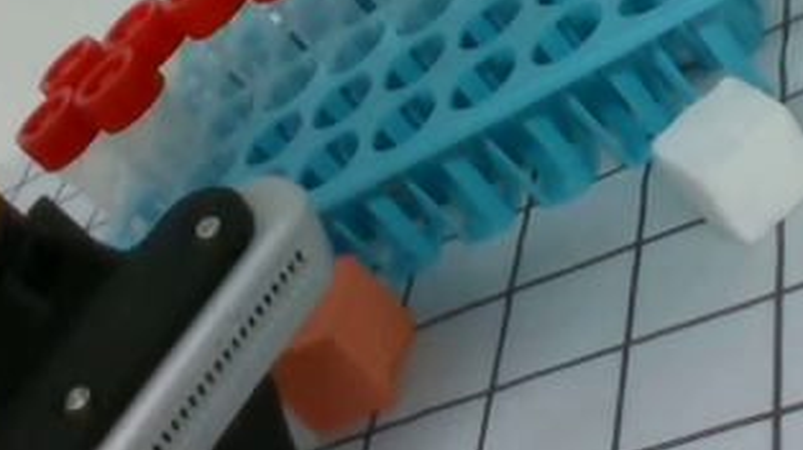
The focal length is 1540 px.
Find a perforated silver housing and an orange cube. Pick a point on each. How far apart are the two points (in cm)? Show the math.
Perforated silver housing: pixel (190, 382), depth ≈ 31.4 cm
Orange cube: pixel (343, 343), depth ≈ 44.3 cm
Gap in the image plane ≈ 2.7 cm
Depth gap = 44.3 - 31.4 = 12.9 cm
Straight-line distance = √(gap in the image plane² + depth gap²) = √(2.7² + 12.9²) = 13.2 cm
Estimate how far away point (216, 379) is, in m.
0.32
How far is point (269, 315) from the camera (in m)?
0.33
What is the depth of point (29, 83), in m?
0.78
